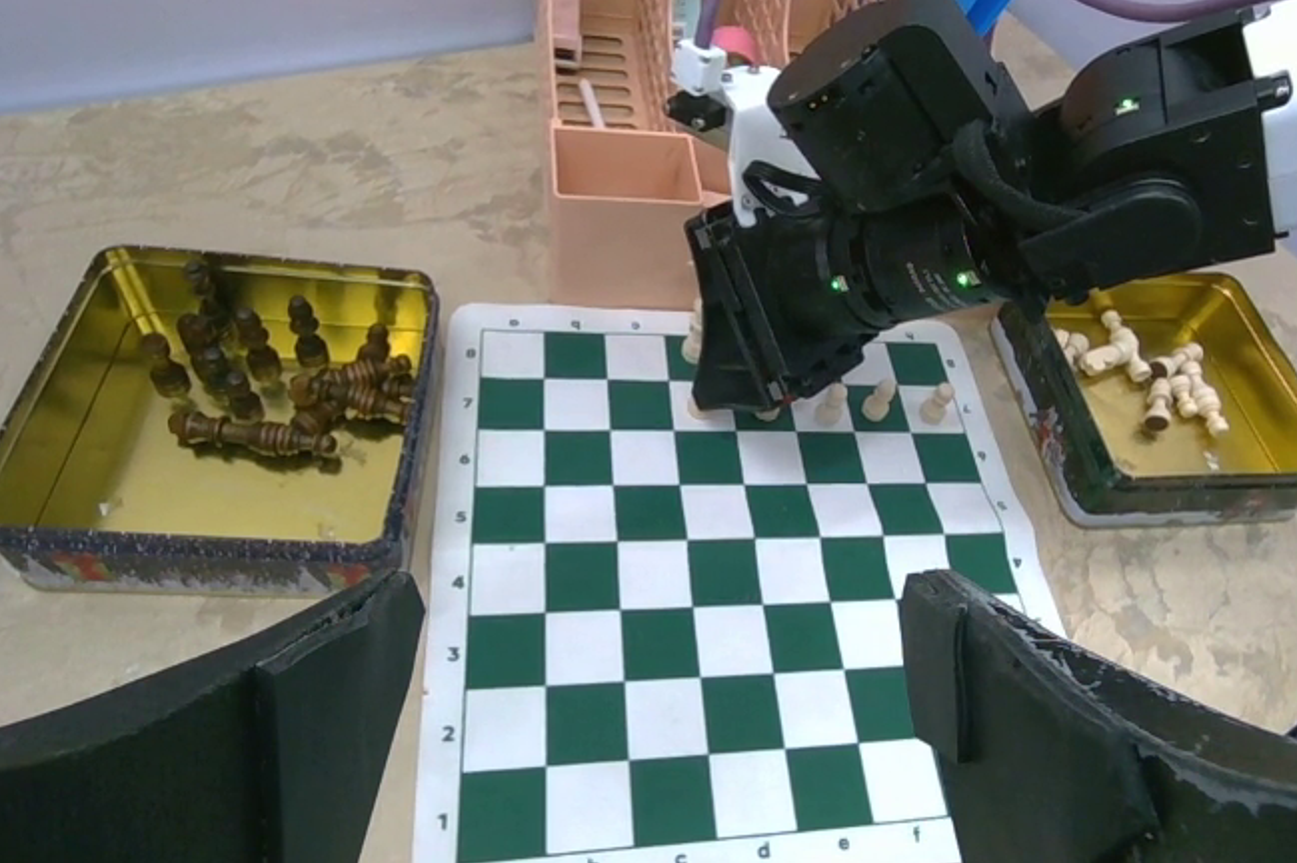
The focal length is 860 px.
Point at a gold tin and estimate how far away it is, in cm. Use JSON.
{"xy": [118, 510], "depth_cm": 41.2}
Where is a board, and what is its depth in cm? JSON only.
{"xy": [670, 750], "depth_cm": 39.5}
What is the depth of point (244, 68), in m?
0.622
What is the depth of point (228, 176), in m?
0.553
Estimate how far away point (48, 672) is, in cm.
36.7
